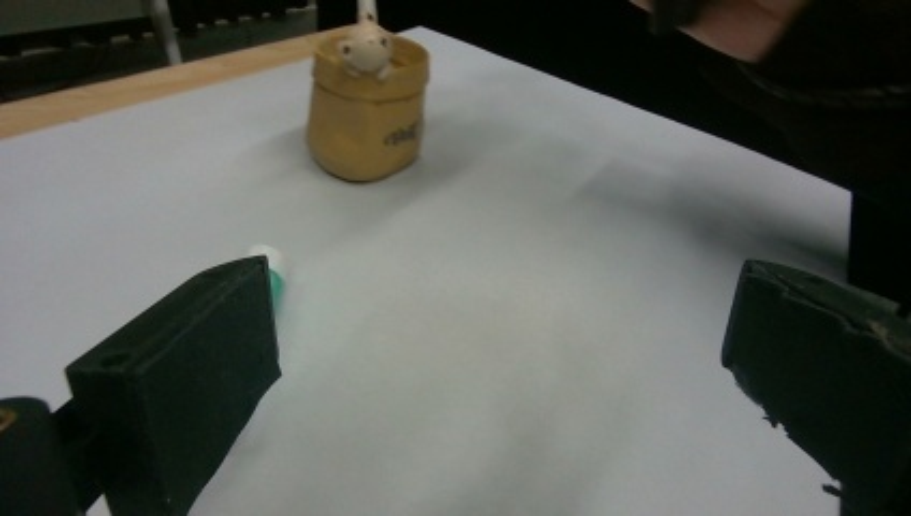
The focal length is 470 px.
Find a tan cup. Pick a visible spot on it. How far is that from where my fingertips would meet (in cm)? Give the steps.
Where the fingertips would meet: at (497, 285), depth ~ 11.2 cm
Tan cup: at (366, 125), depth ~ 29.3 cm
Forward = object depth - fingertip depth = 29.3 - 11.2 = 18.1 cm
Right of the fingertips ~ -6.5 cm
Down from the fingertips ~ -8.9 cm
Straight-line distance = sqrt(forward**2 + right**2 + down**2) = sqrt(18.1**2 + (-6.5)**2 + (-8.9)**2) = 21.2 cm
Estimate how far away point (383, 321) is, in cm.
23.6
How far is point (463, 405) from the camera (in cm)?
20.7
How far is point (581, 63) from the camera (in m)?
0.970
